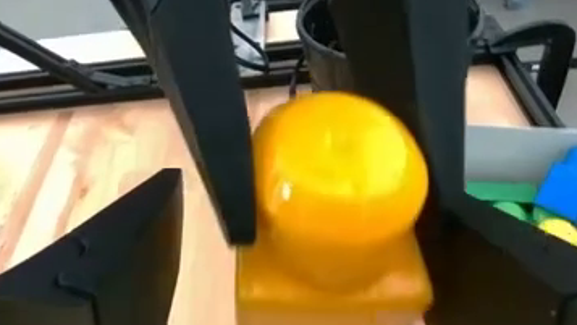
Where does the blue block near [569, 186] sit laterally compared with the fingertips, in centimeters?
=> That's 24.9 cm to the right.
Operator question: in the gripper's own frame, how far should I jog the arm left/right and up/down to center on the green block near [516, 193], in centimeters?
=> The gripper should go 22.6 cm to the right and 17.2 cm down.
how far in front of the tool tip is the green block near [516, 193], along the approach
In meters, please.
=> Around 0.288 m forward.
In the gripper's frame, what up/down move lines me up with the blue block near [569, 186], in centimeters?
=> The up/down move of the end effector in its own frame that lines it up with the blue block near [569, 186] is 14.9 cm down.
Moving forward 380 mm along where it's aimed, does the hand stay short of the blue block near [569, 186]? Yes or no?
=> no
